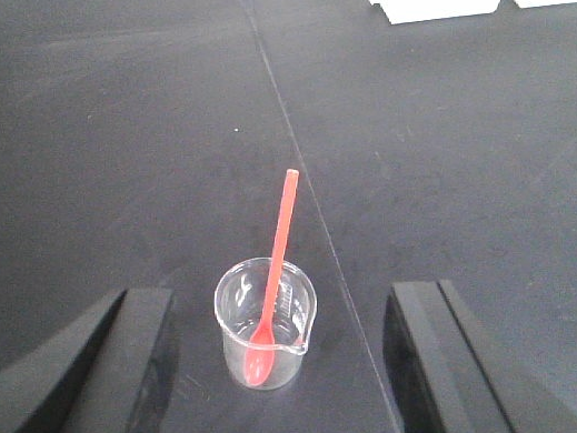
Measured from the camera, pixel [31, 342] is 0.364 metres away.
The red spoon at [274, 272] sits 0.334 metres from the camera.
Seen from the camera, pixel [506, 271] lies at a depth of 0.419 metres.
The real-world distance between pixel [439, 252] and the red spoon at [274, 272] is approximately 0.156 metres.
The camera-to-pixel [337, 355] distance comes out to 0.373 metres.
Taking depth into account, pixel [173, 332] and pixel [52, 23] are 0.590 metres apart.
